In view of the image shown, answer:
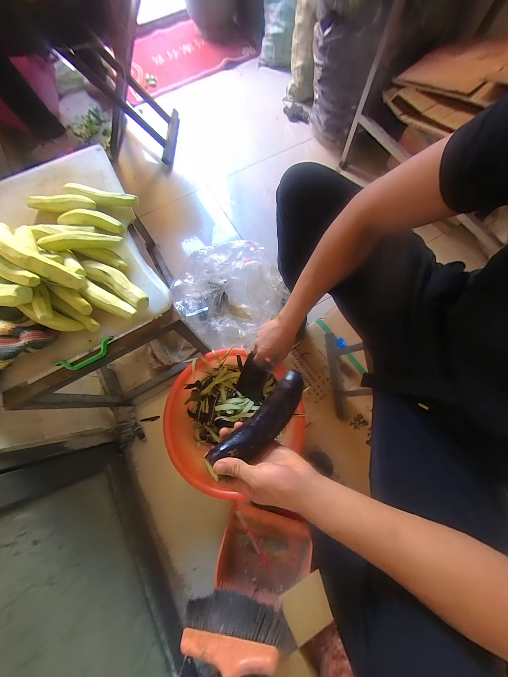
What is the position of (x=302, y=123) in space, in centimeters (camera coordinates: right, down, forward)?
(26.3, -115.6, 123.3)

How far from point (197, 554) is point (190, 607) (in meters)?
0.11

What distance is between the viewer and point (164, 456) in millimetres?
843

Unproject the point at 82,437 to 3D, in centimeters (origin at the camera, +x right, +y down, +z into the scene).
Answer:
(-50.4, 29.0, 67.4)

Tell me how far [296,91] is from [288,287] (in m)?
1.29

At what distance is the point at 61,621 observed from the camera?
1.419 ft

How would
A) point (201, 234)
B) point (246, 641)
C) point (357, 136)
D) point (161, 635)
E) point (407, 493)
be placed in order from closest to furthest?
point (407, 493) → point (246, 641) → point (161, 635) → point (357, 136) → point (201, 234)

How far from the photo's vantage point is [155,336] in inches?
21.15

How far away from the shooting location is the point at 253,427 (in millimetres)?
345

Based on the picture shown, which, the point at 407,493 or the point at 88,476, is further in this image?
the point at 88,476

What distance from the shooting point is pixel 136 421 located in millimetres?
841

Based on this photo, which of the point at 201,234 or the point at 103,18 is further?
the point at 201,234

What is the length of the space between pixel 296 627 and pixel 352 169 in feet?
5.73

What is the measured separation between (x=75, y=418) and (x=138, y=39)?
6.515 ft

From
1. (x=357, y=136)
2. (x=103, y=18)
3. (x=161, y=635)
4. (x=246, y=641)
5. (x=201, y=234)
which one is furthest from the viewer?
(x=201, y=234)

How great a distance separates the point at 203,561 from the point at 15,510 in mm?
566

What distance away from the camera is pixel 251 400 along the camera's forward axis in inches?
31.18

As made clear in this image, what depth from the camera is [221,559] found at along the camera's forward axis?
66.8 centimetres

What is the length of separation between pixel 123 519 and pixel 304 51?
2.09 meters

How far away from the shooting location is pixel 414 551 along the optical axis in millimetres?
259

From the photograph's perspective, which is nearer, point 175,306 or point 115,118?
point 175,306

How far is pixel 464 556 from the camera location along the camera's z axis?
253mm

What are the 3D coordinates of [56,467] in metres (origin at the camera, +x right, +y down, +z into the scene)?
(-0.497, 0.325, 0.578)
